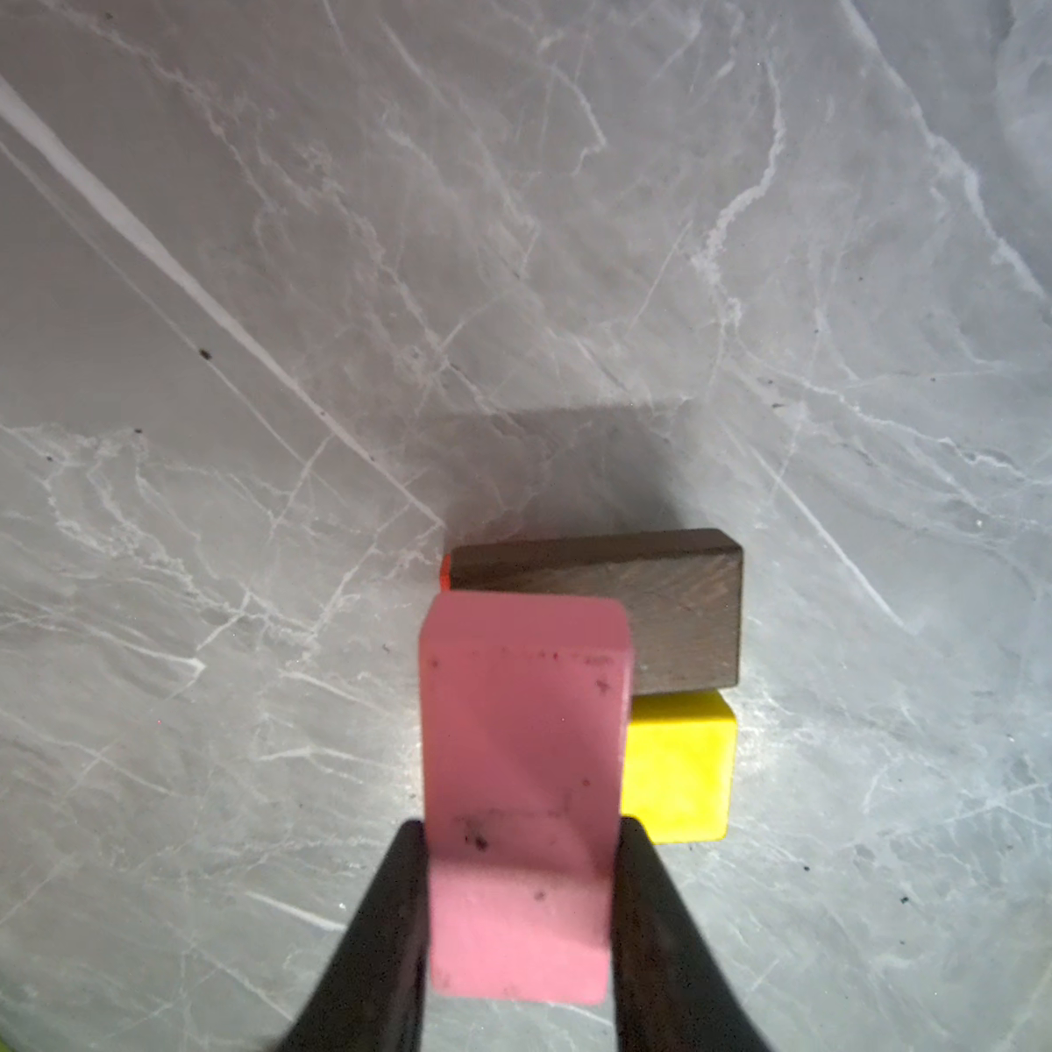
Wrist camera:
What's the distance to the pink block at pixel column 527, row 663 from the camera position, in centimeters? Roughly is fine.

Estimated at 8 cm.

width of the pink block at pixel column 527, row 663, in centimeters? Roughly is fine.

My estimate is 3 cm.

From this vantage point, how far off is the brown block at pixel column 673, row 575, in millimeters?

The camera is 119 mm from the brown block at pixel column 673, row 575.

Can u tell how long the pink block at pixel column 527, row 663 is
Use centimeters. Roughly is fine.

I'd say 6 cm.

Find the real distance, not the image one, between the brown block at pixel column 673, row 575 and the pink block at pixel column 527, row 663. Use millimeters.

Looks like 51 mm.

